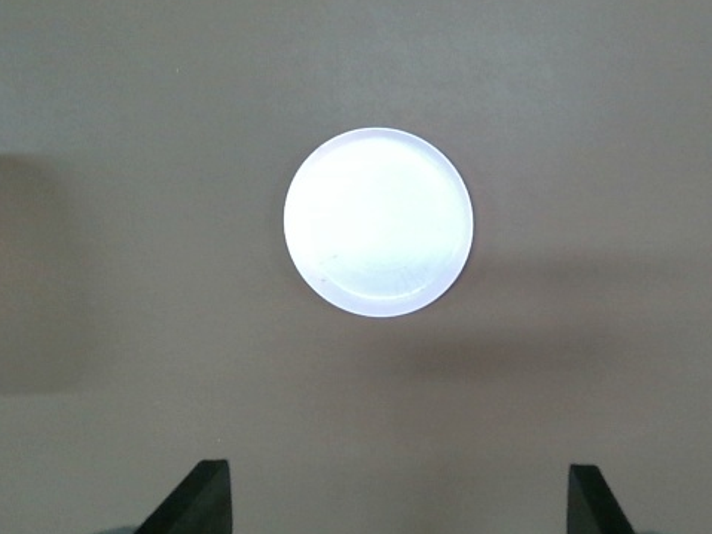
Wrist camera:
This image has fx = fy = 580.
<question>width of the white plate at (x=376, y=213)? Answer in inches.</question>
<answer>7.3 in</answer>
